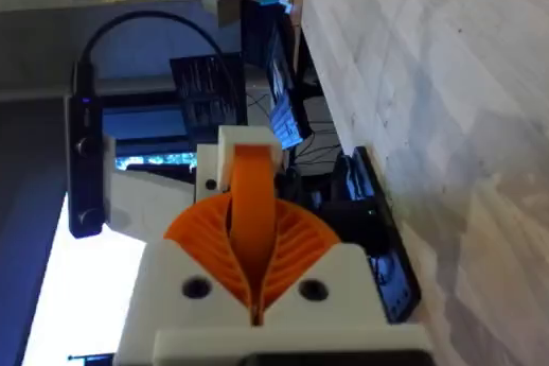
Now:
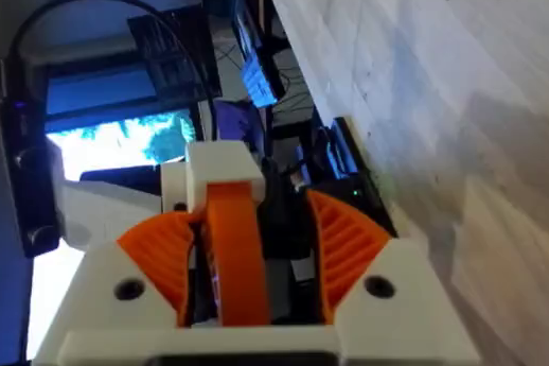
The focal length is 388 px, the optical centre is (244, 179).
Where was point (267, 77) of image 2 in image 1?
[295, 117]
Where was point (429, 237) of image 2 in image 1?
[437, 251]
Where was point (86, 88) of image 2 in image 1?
[121, 121]
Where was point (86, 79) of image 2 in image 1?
[122, 112]
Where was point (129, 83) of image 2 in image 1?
[162, 120]
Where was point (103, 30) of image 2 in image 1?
[145, 69]
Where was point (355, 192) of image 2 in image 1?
[370, 212]
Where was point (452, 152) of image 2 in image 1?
[458, 164]
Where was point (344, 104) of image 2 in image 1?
[366, 133]
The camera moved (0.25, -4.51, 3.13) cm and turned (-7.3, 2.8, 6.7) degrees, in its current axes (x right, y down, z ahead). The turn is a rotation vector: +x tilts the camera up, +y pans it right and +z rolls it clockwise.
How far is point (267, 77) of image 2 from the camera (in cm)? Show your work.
Match in image 1: (295, 117)
Lens distortion: small
Without the rotation = (295, 117) rotated by (7.3, -2.8, -6.7) degrees = (266, 61)
Disparity in y = 61 - 77 = -16 px
Pixels from centre = 61 - 179 = -118 px
Depth = (focal length * move down - pixels from centre * move ahead) / disparity = (388 * (-4.51) - (-118) * 3.13) / (-16) = (-1749.88 - (-369.34)) / (-16) = -1380.54 / (-16) = 86.3 cm
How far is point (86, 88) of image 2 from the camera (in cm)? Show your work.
Match in image 1: (121, 121)
Lens distortion: small
Without the rotation = (121, 121) rotated by (7.3, -2.8, -6.7) degrees = (87, 85)
Disparity in y = 85 - 88 = -3 px, too small to triangulate
Depth ≈ 365.4 cm
